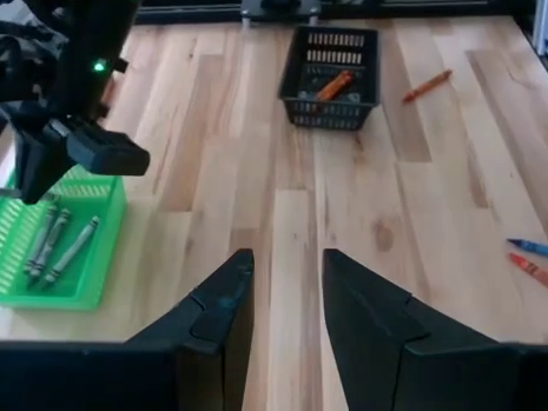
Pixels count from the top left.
From the grey crayon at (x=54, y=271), the jaws are off to the right as seen in the photo.
Gripper direction (vertical, image) to get away from the grey crayon: up.
